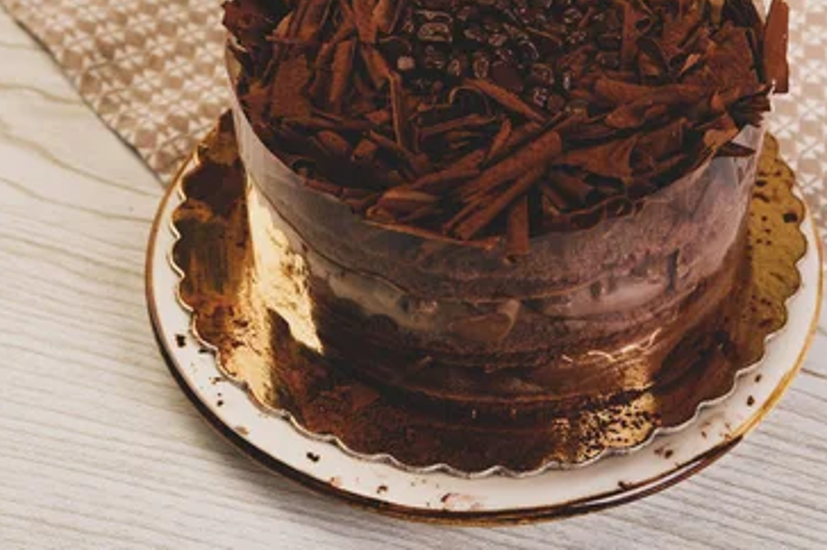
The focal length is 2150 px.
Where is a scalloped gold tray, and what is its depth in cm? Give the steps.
Position in the image: (448, 439)
Endpoints: (157, 335), (784, 380)
Size in the image = √((784 − 157)² + (380 − 335)²) = 629 px
Actual size ≈ 22.8 cm
Depth = focal length × actual size / size in the image = 2150 × 22.8 / 629 = 77.9 cm
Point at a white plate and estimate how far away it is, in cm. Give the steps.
Position in the image: (485, 487)
Endpoints: (189, 396), (744, 432)
Size in the image = √((744 − 189)² + (432 − 396)²) = 556 px
Actual size ≈ 19.4 cm
Depth = focal length × actual size / size in the image = 2150 × 19.4 / 556 = 75.0 cm
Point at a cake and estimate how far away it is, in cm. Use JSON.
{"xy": [500, 130], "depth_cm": 72.5}
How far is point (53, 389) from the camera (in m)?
0.817
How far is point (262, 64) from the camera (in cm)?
77.2
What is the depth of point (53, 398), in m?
0.815
